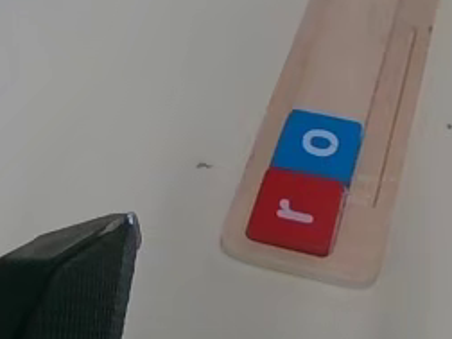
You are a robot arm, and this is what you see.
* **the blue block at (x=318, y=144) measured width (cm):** 3.3
